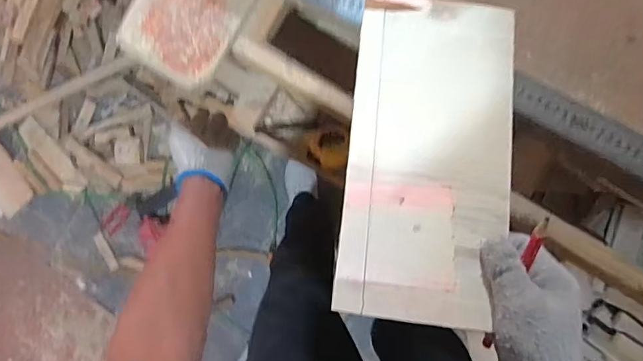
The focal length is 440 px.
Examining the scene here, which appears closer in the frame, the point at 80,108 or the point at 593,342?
the point at 593,342

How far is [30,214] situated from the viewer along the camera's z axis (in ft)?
4.733

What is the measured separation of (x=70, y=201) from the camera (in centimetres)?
143.0

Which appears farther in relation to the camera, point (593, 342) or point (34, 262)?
point (34, 262)

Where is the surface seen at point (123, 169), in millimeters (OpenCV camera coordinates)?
(-644, -36, 1382)

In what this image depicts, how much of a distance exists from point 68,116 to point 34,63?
0.204 metres

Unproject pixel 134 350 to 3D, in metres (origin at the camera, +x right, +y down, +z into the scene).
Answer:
(-0.172, 0.156, 0.391)

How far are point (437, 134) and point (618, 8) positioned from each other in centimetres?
30.2

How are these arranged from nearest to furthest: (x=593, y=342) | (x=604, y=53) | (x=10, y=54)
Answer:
(x=604, y=53), (x=593, y=342), (x=10, y=54)

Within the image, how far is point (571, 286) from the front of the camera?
36.8 centimetres

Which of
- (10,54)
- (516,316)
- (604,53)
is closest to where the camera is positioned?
(516,316)

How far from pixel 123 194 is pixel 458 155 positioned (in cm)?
127.5

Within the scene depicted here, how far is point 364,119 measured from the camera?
406 millimetres

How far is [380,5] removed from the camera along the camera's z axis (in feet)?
1.412

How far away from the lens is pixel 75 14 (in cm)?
111.2

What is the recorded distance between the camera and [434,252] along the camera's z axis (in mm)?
384

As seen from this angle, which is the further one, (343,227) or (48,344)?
(48,344)

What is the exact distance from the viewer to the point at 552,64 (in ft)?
1.708

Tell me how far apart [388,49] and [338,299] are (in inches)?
9.30

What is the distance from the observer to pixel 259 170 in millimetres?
1359

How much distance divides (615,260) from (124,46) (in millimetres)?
680

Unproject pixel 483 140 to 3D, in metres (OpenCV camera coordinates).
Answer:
(0.147, -0.036, 0.411)

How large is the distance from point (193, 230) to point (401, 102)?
0.942 feet
